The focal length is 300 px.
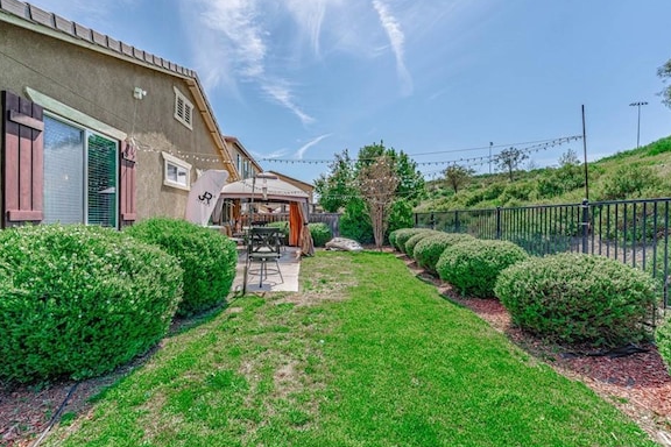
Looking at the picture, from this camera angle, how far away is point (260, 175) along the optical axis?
939 cm

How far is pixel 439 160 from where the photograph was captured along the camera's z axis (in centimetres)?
1548

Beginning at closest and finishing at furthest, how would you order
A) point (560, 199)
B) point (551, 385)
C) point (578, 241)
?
point (551, 385)
point (578, 241)
point (560, 199)

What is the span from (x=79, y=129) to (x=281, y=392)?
199 inches

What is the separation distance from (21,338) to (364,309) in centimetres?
404

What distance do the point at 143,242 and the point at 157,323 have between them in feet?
3.85

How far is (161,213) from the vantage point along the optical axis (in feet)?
24.1

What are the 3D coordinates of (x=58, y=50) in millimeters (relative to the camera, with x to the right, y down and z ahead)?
(-3900, -2441, 4289)

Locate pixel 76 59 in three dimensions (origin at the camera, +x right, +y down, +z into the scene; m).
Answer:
(-3.93, -2.49, 4.61)

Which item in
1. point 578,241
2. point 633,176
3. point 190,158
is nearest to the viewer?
point 578,241

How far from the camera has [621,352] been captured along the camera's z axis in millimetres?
3362

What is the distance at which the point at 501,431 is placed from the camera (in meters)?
2.20

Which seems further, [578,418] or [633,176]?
[633,176]

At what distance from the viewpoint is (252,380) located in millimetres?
2963

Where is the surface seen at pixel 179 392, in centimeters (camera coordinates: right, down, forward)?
(-139, 151, 271)

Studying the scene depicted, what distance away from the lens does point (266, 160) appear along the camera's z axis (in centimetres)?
1379

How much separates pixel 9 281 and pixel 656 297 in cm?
641

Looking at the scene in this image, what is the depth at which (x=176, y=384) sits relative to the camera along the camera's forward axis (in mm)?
2829

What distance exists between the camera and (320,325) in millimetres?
4377

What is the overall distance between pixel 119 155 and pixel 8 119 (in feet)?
7.33

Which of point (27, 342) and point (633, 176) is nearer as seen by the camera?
point (27, 342)

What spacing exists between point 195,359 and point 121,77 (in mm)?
5568

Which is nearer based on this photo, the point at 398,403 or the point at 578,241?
the point at 398,403
